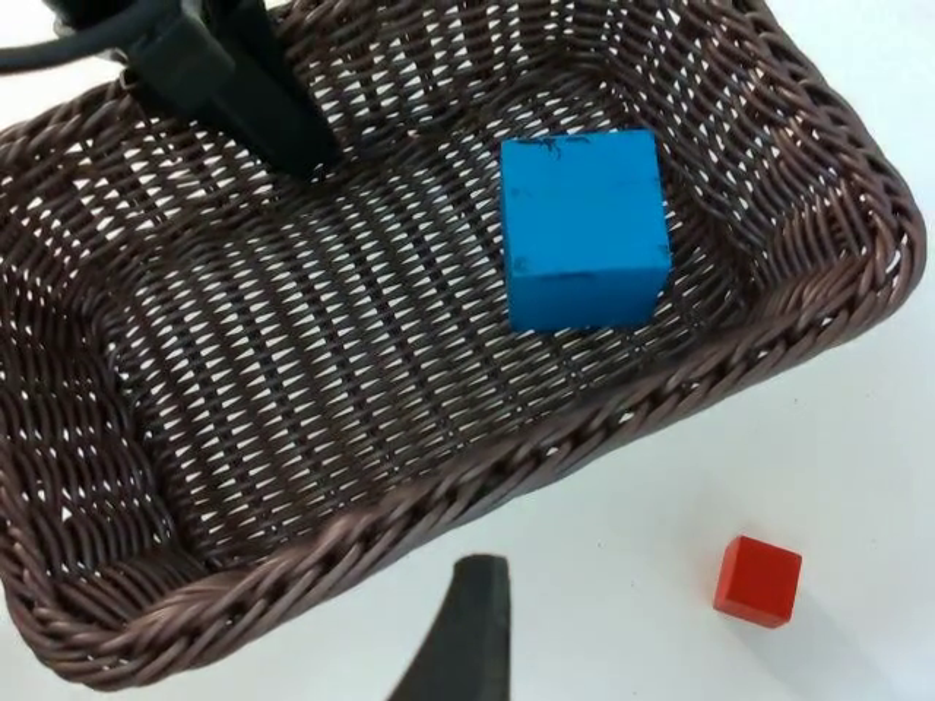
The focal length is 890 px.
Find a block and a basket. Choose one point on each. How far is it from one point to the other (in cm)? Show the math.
Block: at (757, 583), depth ≈ 38.4 cm
Basket: at (342, 390), depth ≈ 41.0 cm
Offset across the image ≈ 19.9 cm
Depth offset = 41.0 - 38.4 = 2.6 cm
Total distance = √(offset across the image² + depth offset²) = √(19.9² + 2.6²) = 20.1 cm
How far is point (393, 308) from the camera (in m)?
0.428
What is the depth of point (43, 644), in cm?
24.5
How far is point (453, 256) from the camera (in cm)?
43.9
